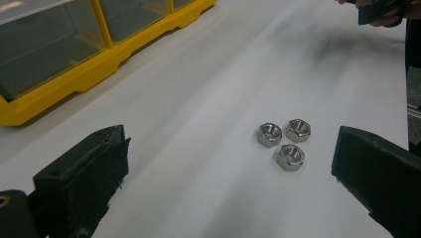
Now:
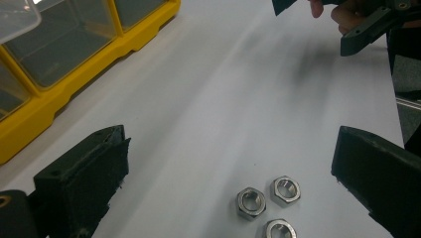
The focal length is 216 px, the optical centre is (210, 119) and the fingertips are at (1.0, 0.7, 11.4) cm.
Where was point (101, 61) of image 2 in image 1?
[155, 31]
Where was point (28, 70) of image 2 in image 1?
[108, 26]
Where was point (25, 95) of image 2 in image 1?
[102, 45]
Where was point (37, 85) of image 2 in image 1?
[112, 39]
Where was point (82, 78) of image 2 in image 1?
[141, 41]
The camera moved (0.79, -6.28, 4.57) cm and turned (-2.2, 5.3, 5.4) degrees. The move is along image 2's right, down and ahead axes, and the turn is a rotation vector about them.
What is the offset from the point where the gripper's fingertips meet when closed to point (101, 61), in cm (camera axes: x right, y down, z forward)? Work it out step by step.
Match in image 1: (155, 31)
Lens distortion: small
Without the rotation = (155, 31) rotated by (2.2, -5.3, -5.4) degrees = (123, 25)
Parallax in y = 25 − 61 = -36 px
Pixels from centre = 25 − 119 = -94 px
Depth = (focal length × move down − pixels from centre × move ahead) / parallax = (216 × (-6.28) − (-94) × 4.57) / (-36) = (-1356.48 − (-429.58)) / (-36) = -926.9 / (-36) = 25.7 cm
Right of the camera = (x − centre x) × depth / focal length = (101 − 210) × 25.7 / 216 = -13.0 cm
Down from the camera = (y − centre y) × depth / focal length = (61 − 119) × 25.7 / 216 = -6.9 cm
Offset = (right, down, depth) − fingertips = (-13.0, -6.9, 25.7) − (1.0, 0.7, 11.4) = (-14.0, -7.6, 14.3) cm
Would closing now pinch that exact spot? no
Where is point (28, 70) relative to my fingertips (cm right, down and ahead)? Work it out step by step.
Match in image 1: (108, 26)
Lens distortion: small
Without the rotation = (108, 26) rotated by (2.2, -5.3, -5.4) degrees = (71, 23)
Parallax in y = 23 − 70 = -47 px
Pixels from centre = 23 − 119 = -96 px
Depth = (focal length × move down − pixels from centre × move ahead) / parallax = (216 × (-6.28) − (-96) × 4.57) / (-47) = (-1356.48 − (-438.72)) / (-47) = -917.76 / (-47) = 19.5 cm
Right of the camera ≈ -16.6 cm
Down from the camera ≈ -4.4 cm
Offset = (right, down, depth) − fingertips = (-16.6, -4.4, 19.5) − (1.0, 0.7, 11.4) = (-17.6, -5.1, 8.1) cm
Would closing now pinch that exact spot? no
